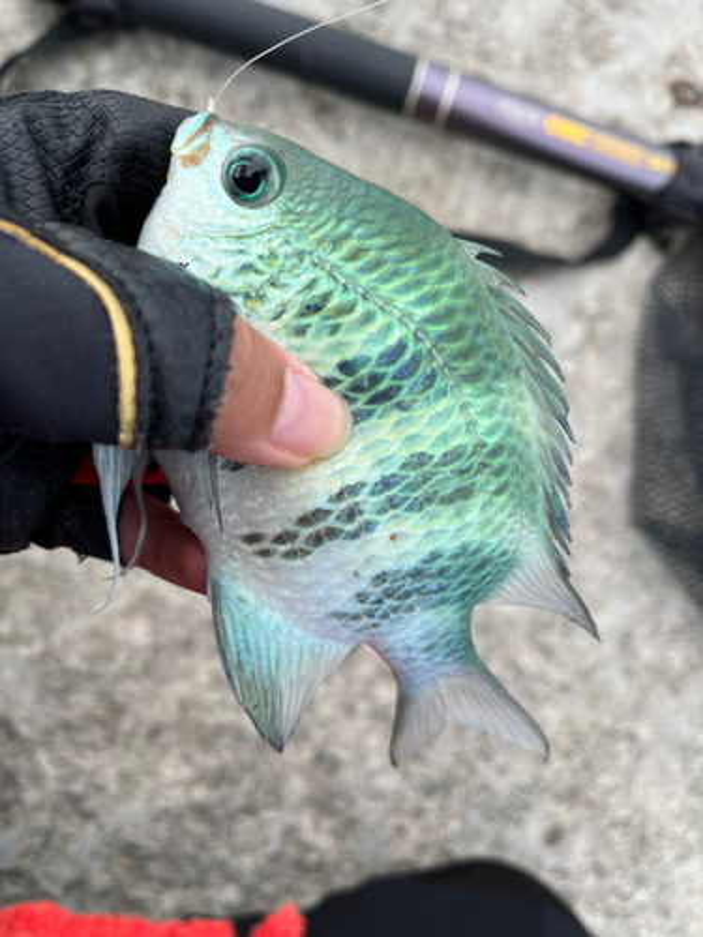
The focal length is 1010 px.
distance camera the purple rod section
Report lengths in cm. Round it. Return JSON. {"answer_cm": 29}
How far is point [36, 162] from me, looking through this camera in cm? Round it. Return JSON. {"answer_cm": 19}
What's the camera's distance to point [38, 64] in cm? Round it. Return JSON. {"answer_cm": 28}
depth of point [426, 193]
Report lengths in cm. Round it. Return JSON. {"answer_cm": 31}
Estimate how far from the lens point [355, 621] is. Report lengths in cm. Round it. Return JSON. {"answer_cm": 19}
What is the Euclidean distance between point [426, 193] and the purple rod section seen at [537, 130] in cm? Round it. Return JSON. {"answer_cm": 4}
